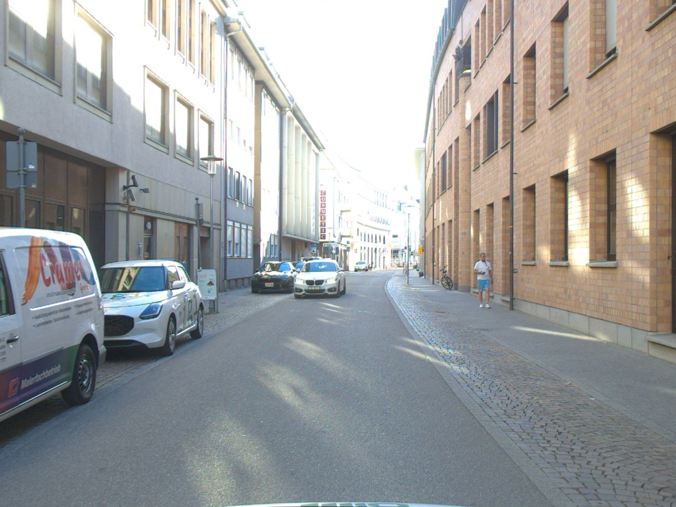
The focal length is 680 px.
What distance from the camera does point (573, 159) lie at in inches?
617

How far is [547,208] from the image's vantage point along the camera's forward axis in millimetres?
17825

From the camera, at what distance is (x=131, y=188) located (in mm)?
19454

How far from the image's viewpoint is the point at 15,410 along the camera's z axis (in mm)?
5561

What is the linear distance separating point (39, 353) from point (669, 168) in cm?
999

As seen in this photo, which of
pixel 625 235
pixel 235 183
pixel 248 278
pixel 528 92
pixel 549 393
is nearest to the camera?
pixel 549 393

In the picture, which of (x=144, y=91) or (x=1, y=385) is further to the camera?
(x=144, y=91)

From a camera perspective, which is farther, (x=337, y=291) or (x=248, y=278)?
(x=248, y=278)

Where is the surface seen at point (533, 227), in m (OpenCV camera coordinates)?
(5.80, -0.74, 20.38)

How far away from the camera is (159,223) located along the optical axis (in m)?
22.1

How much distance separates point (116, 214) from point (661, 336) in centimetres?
1400

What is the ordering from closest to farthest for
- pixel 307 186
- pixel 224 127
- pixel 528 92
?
pixel 528 92
pixel 224 127
pixel 307 186

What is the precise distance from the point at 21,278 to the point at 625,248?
10.5 m

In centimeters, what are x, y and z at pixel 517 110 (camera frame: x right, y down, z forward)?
(556, -421, 2125)

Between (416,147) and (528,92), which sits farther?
(416,147)

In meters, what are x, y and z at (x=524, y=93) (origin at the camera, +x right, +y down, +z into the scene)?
(5.54, -4.56, 20.47)

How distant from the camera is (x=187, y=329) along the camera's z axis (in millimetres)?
11988

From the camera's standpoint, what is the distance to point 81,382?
6.81 m

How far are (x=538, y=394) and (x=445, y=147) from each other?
3111 centimetres

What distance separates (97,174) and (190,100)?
7956 mm

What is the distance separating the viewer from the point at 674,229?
11402 mm

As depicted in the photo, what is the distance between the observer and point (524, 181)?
66.8ft

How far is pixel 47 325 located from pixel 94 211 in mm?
13134
